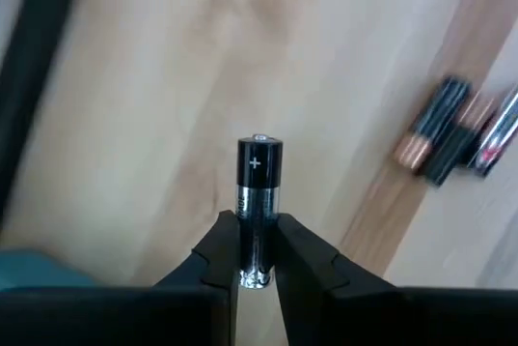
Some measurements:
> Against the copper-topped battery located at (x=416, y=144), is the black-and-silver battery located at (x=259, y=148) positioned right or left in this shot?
left
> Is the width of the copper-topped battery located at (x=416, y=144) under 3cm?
yes
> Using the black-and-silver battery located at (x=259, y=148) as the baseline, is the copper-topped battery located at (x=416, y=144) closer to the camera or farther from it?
farther
